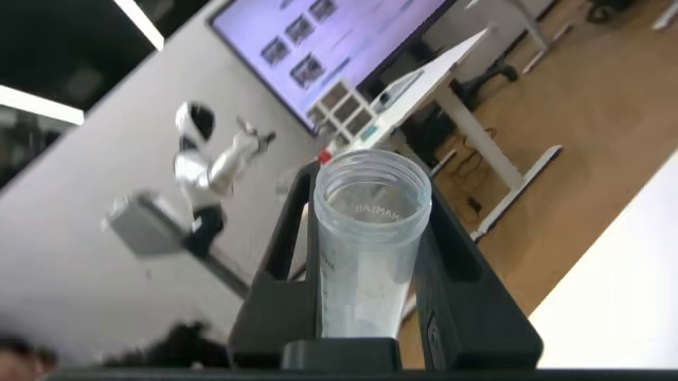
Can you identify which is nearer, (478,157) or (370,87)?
(478,157)

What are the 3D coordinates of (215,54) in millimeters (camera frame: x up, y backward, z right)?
(1114, -2816, -974)

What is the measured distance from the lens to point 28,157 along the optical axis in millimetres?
3066

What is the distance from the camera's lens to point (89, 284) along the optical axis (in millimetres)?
2873

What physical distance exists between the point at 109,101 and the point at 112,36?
1.289 meters

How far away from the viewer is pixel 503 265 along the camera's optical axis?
1.400m

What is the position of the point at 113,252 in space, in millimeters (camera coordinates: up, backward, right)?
(-540, -2886, -1868)

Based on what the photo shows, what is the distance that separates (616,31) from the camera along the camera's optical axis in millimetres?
2149

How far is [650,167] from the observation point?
121.8 cm

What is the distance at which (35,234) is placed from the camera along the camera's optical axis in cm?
275.2

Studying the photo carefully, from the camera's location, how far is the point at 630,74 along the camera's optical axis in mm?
1705

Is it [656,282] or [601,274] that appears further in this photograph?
[601,274]

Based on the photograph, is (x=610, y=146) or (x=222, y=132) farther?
(x=222, y=132)

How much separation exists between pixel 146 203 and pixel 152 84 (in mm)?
1566

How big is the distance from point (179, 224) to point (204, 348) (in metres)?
0.913

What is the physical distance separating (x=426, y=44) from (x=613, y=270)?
306.6cm

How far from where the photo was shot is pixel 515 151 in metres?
1.979
